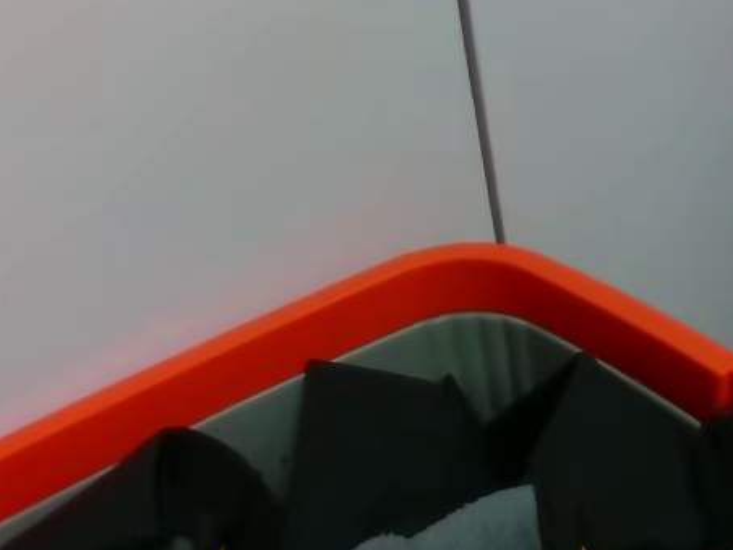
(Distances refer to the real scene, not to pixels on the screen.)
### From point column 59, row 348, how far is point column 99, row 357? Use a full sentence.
The actual distance between point column 59, row 348 and point column 99, row 357 is close to 1.3 cm.

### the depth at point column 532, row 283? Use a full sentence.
The photo places point column 532, row 283 at a depth of 31.6 cm.

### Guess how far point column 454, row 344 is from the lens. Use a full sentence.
In camera coordinates, point column 454, row 344 has a depth of 33.6 cm.

